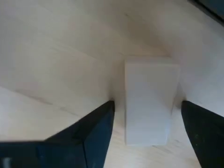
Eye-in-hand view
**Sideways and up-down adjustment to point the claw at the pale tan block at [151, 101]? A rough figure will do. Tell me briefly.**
Adjust 0 cm to the right and 1 cm up.

